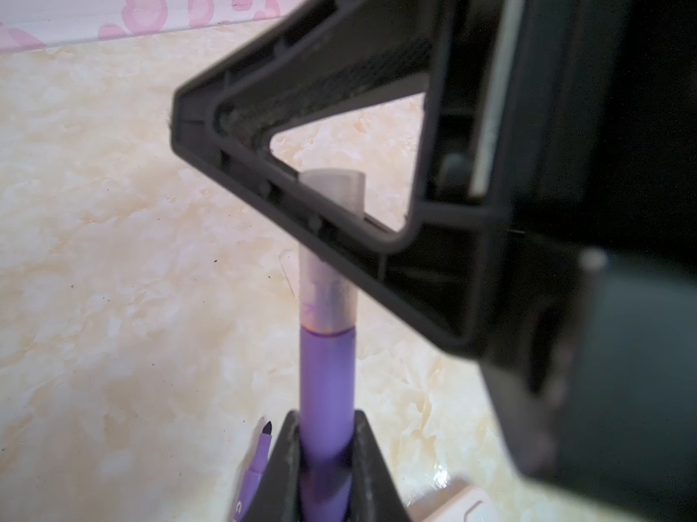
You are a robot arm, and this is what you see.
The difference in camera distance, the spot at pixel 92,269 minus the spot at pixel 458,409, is -4.2 centimeters.
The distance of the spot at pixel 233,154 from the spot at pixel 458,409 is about 25.3 centimeters.
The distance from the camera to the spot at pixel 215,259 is 23.9 centimeters.
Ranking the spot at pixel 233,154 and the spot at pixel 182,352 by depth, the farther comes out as the spot at pixel 182,352.
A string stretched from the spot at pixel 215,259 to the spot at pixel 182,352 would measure 7.4 centimeters.
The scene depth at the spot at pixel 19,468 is 14.6 centimeters.
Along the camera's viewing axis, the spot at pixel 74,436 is 15.9 centimeters out.
